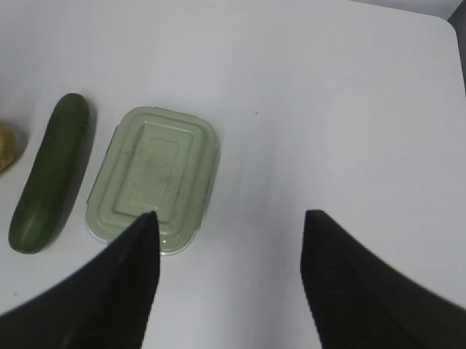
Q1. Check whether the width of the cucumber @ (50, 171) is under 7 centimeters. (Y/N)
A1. Y.

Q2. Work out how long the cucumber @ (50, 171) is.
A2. 17.2 centimeters.

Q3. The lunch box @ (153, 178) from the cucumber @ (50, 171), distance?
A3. 10.3 centimeters.

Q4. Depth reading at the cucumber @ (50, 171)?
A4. 35.3 centimeters.

